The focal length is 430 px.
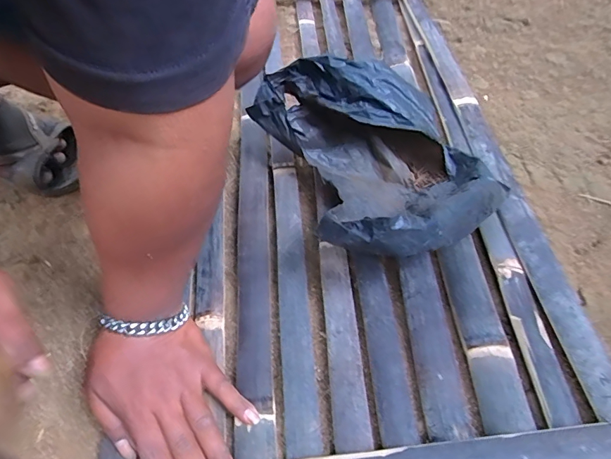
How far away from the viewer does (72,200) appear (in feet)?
1.772

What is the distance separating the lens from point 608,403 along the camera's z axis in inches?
15.00

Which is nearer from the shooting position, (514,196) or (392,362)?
(392,362)

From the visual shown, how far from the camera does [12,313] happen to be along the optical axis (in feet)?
1.062

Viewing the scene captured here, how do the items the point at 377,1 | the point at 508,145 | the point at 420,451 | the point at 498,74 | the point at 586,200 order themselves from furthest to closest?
the point at 377,1
the point at 498,74
the point at 508,145
the point at 586,200
the point at 420,451

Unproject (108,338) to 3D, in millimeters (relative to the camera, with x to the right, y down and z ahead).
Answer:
(-168, 93, 366)

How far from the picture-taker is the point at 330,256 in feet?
1.567

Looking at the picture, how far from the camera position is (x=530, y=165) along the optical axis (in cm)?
59.7

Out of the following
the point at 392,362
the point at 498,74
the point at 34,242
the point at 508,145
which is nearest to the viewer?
the point at 392,362

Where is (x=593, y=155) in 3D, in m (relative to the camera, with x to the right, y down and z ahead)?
(0.411, -0.106, 0.615)

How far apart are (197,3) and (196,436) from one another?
31.4 centimetres

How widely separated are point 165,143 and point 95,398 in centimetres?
25.0

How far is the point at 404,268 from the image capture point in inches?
18.51

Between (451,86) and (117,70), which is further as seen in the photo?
(451,86)

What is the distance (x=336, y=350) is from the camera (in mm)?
412

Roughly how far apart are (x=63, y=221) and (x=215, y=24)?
0.423 m

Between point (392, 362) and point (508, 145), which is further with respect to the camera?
point (508, 145)

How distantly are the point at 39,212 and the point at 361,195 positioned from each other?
0.392 m

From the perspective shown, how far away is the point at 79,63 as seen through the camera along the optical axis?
183 millimetres

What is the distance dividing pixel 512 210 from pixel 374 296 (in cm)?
20.7

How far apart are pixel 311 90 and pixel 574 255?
1.229 ft

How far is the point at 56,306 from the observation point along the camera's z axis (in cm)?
45.0

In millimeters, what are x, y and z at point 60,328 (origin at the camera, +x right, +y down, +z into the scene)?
(-249, 101, 438)
